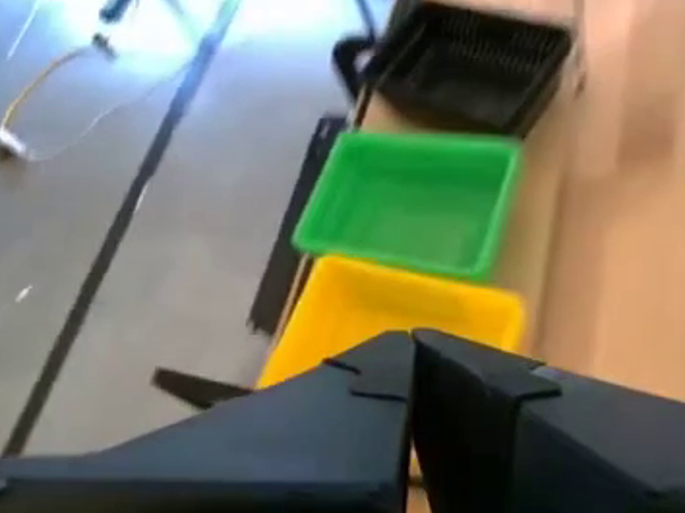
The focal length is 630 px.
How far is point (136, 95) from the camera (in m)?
2.26
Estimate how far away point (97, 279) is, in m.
1.82
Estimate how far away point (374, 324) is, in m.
0.52
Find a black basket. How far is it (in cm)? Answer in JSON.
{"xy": [465, 68], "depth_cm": 62.9}
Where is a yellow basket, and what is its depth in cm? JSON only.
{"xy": [366, 299], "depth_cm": 51.4}
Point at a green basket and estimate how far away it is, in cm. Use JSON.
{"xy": [413, 194], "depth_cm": 55.5}
